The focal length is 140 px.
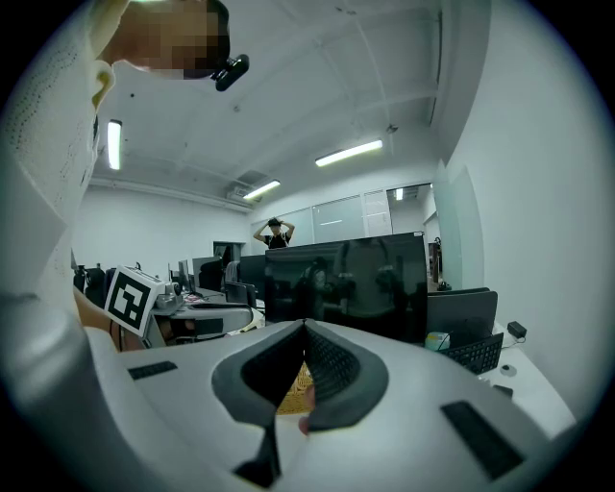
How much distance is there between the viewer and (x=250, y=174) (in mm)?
3466

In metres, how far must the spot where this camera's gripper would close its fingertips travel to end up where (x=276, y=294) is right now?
0.524

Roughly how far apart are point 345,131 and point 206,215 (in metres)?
4.057

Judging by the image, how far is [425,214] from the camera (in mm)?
2295

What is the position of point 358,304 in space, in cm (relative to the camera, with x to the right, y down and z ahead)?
(16.5, 17.4, 42.2)

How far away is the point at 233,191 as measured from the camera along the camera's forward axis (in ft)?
11.844

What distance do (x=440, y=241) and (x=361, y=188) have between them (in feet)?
5.969

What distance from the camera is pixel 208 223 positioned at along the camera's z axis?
3.630 m

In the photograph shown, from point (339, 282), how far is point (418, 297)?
243 mm

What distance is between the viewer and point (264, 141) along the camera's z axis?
248.7 centimetres

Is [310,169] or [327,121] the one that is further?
[310,169]

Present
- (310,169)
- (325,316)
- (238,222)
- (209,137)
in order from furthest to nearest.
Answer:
1. (238,222)
2. (310,169)
3. (209,137)
4. (325,316)

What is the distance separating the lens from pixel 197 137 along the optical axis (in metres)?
1.914

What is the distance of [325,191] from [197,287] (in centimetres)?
292.5

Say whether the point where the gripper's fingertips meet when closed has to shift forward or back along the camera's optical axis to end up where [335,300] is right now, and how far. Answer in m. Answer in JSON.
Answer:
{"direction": "forward", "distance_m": 0.356}

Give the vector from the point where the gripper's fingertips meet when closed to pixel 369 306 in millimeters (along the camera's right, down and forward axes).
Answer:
(200, 122, 298)

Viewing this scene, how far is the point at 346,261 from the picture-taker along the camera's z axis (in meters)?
0.463

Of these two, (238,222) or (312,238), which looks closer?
(312,238)

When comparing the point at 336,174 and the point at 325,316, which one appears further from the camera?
the point at 336,174

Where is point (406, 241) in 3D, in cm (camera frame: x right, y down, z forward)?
(29.5, -2.0, 37.4)

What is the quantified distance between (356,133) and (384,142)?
0.678 metres

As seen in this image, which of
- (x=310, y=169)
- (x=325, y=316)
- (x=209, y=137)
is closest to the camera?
(x=325, y=316)

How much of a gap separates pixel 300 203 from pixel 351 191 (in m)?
1.255

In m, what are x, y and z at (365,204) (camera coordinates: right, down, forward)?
(1.172, -0.877, 2.670)

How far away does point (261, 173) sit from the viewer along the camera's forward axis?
3.512 m

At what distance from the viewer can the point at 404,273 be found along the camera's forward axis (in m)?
0.368

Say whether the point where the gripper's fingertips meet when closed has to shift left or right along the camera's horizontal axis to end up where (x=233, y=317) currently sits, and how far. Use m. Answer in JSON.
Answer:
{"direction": "left", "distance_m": 0.089}
